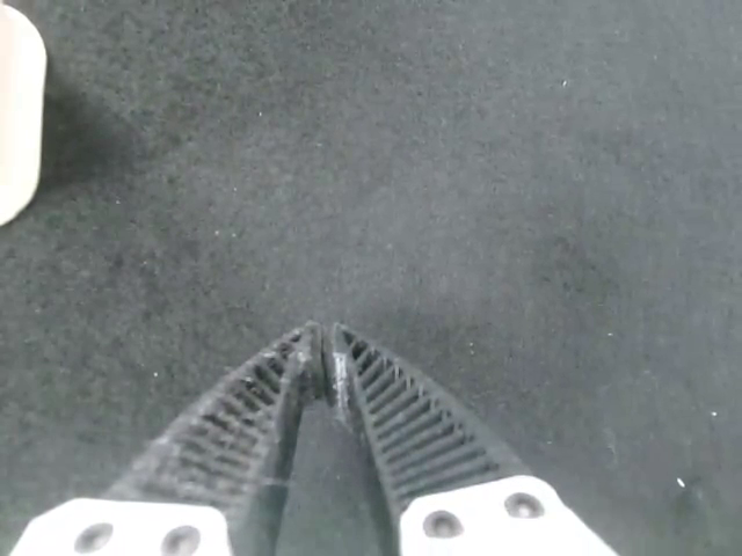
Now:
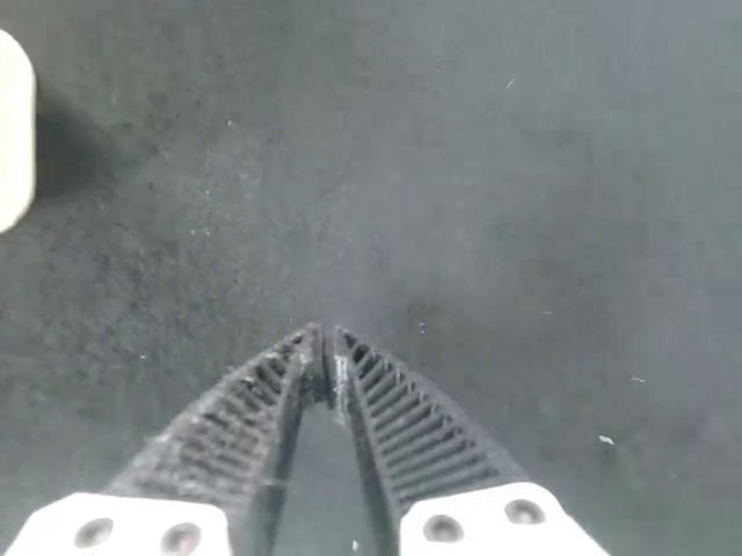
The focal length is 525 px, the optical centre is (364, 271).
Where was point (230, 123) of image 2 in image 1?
[261, 114]
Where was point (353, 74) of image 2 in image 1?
[395, 67]
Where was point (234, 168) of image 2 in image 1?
[265, 163]
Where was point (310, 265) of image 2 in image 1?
[347, 272]
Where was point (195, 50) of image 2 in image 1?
[225, 36]
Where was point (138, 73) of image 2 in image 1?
[162, 58]
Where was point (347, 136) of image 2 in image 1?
[388, 132]
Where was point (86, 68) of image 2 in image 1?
[105, 51]
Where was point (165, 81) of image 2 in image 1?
[191, 68]
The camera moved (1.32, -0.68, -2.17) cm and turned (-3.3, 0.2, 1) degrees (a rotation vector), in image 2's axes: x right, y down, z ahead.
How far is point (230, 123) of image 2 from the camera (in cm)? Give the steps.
In image 1: (261, 114)
Lens distortion: small
Without the rotation = (261, 114) rotated by (3.3, -0.2, -1) degrees = (254, 82)
Shift in y = 82 − 123 = -41 px
Pixels from centre = 82 − 271 = -189 px
Depth = (focal length × move down − pixels from centre × move ahead) ÷ shift = (525 × (-0.68) − (-189) × (-2.17)) ÷ (-41) = (-357 − 410.13) ÷ (-41) = -767.13 ÷ (-41) = 18.7 cm
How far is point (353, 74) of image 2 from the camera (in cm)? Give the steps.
In image 1: (395, 67)
Lens distortion: small
Without the rotation = (395, 67) rotated by (3.3, -0.2, -1) degrees = (390, 31)
Shift in y = 31 − 74 = -43 px
Pixels from centre = 31 − 271 = -240 px
Depth = (focal length × move down − pixels from centre × move ahead) ÷ shift = (525 × (-0.68) − (-240) × (-2.17)) ÷ (-43) = (-357 − 520.8) ÷ (-43) = -877.8 ÷ (-43) = 20.4 cm
